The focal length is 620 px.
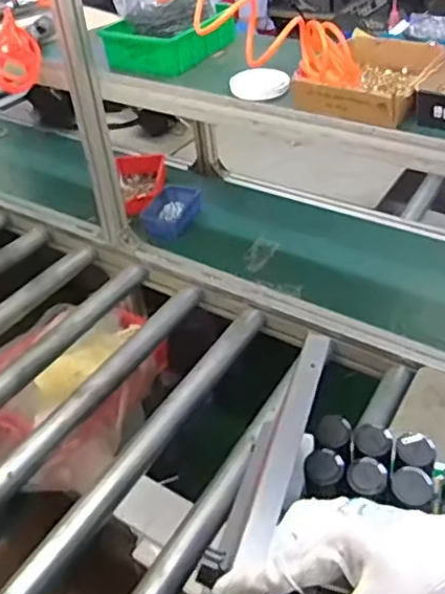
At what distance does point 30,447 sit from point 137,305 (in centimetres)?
52.3

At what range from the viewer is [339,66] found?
900 millimetres

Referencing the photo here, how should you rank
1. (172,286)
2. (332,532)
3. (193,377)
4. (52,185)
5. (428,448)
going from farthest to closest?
(52,185) → (172,286) → (193,377) → (428,448) → (332,532)

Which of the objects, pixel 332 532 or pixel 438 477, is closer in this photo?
pixel 332 532

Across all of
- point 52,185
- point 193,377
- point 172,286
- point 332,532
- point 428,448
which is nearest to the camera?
point 332,532

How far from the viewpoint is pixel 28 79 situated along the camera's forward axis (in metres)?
1.21

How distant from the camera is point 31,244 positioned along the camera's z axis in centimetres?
152.3

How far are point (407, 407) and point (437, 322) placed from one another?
0.22 metres

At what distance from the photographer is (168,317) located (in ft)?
4.13

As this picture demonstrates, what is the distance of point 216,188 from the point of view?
1.58 m

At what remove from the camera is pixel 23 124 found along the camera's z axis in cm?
192.7

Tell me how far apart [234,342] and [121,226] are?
1.316 feet

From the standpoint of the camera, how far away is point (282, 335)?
49.88 inches

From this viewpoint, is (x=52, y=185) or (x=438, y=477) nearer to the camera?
(x=438, y=477)

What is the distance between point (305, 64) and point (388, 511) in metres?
0.73

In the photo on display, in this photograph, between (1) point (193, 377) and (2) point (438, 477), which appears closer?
(2) point (438, 477)

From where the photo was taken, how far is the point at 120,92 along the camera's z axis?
3.991ft

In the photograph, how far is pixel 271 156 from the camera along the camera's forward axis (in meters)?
1.52

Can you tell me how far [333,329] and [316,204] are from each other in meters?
0.41

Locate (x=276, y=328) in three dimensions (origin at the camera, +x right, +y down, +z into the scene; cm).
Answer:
(11.2, 5.4, 126.4)

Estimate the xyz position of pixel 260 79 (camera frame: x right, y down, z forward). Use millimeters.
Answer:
(64, -375, 1007)

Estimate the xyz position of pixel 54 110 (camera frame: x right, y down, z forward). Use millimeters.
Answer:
(-519, -585, 1890)

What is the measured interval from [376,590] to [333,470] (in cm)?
19.9
